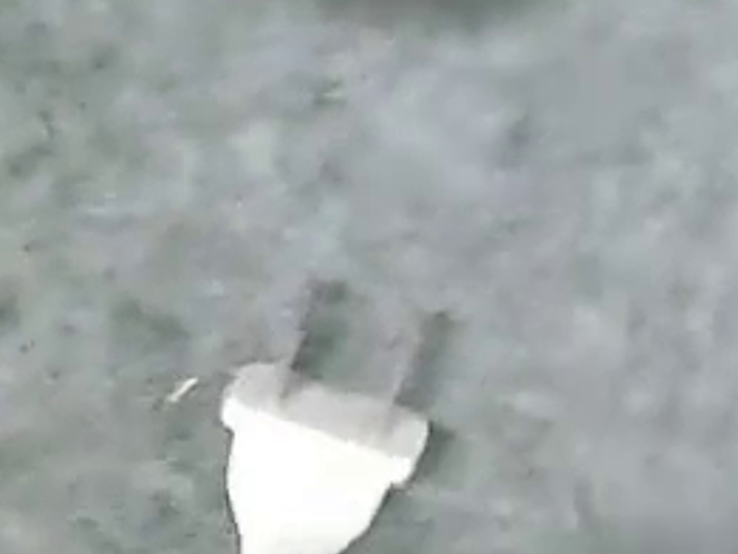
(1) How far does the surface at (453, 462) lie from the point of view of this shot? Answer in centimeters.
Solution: 16.6 cm
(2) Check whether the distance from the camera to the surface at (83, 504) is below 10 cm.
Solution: no
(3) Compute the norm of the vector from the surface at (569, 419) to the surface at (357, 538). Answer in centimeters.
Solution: 3.2 cm
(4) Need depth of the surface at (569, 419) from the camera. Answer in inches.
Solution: 6.4 in
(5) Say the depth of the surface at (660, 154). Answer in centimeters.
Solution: 15.1 cm
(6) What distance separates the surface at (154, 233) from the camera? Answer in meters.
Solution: 0.158 m
